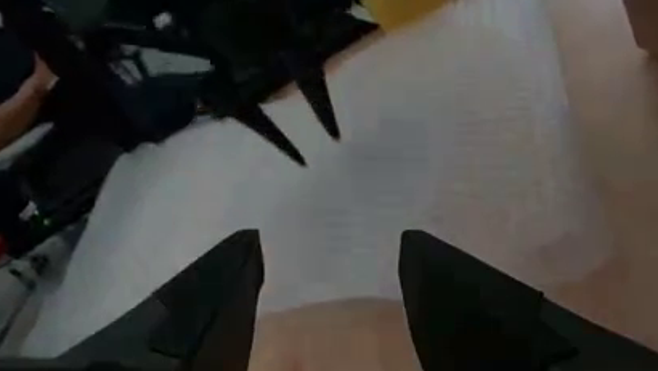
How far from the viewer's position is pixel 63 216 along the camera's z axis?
67.2 cm

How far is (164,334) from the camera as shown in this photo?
61mm

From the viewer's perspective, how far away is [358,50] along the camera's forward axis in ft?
1.88

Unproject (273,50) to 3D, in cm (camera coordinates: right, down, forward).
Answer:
(-3.6, -8.6, 32.6)

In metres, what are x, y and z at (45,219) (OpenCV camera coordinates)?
(-0.384, 0.046, 0.672)

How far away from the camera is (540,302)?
7.6 cm

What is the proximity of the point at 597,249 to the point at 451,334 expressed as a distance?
0.20m

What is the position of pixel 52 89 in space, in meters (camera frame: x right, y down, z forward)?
(-0.657, -0.228, 1.164)

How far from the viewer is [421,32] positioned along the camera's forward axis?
1.760 ft

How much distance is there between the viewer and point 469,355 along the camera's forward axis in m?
0.08

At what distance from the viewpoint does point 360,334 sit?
0.29 meters

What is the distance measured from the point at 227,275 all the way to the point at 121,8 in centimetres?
27.0

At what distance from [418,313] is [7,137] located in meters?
1.34

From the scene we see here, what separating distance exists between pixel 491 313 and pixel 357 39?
54.6cm

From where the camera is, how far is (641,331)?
21.3 cm

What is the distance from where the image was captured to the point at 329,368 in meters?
0.28
